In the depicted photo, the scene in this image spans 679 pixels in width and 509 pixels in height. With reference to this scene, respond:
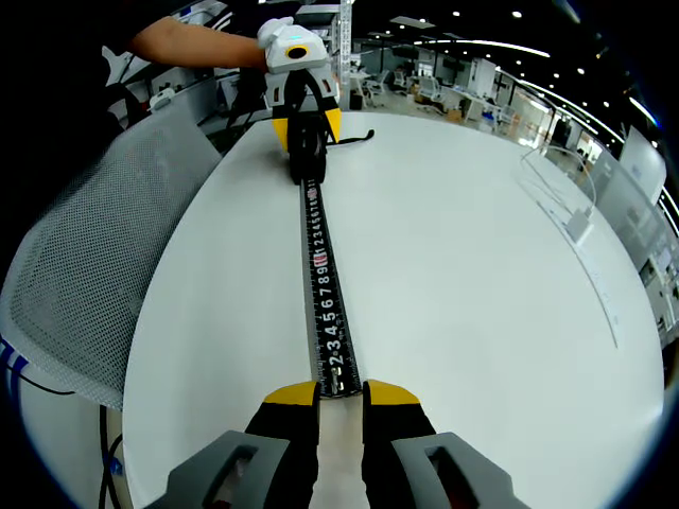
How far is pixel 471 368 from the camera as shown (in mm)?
133

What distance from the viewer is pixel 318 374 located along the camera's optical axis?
0.131 metres

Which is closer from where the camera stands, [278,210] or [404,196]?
[278,210]

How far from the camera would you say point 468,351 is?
14.1cm

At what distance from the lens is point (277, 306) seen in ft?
0.532

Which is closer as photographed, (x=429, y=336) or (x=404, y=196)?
(x=429, y=336)

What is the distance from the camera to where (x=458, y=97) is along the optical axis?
3.083 meters

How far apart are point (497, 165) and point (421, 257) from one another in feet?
1.235

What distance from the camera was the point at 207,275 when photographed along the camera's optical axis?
7.00 inches

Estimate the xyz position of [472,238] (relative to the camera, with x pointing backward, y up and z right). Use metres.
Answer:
(-0.215, 0.034, 0.142)

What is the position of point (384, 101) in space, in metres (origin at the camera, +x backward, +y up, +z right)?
(-3.350, 3.199, 0.796)

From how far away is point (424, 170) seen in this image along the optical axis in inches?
11.91

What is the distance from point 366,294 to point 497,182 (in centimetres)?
33.7

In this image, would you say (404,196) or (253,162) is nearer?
(404,196)

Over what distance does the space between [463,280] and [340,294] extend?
0.112 metres

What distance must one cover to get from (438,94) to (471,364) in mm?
5125

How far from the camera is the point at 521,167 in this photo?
0.400 meters
